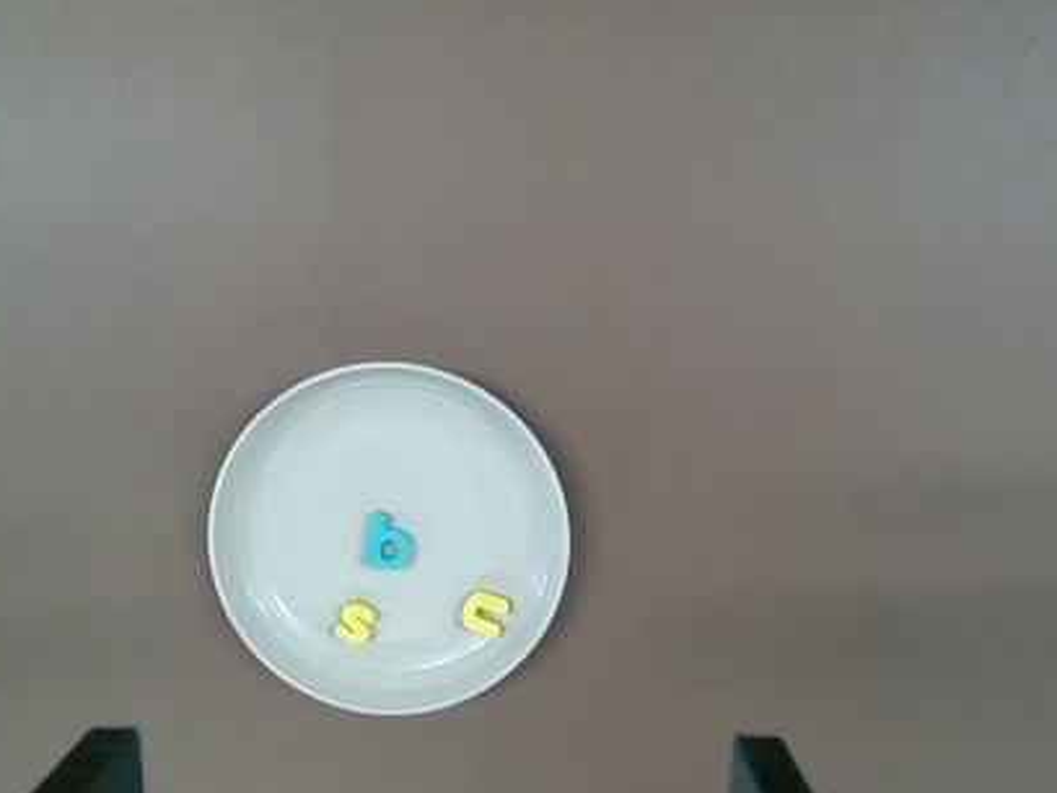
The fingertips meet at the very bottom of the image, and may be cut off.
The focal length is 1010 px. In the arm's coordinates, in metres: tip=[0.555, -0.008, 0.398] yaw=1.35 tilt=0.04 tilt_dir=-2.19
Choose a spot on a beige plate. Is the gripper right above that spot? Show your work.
Beige plate: pixel (273, 599)
Where the gripper would land: (511, 431)
Gap right in the image ≈ -0.138 m
Gap up in the image ≈ -0.098 m
Image right, in the arm's axes = (cos(yaw), sin(yaw)) = (cos(1.35), sin(1.35)) = (0.219, 0.976)
Image up, in the arm's axes = (-sin(yaw), cos(yaw)) = (-0.976, 0.219)
Move = gap right × image right + gap up × image up = -0.138 × (0.219, 0.976) + (-0.098) × (-0.976, 0.219) = (0.065, -0.156) m
New position = tip + move = (0.555, -0.008) + (0.065, -0.156) = (0.620, -0.164) m
Distance to move = √(0.065² + (-0.156)²) = 0.169 m
Lined up (within 0.02 m)? 0.169 ≥ 0.02, so no
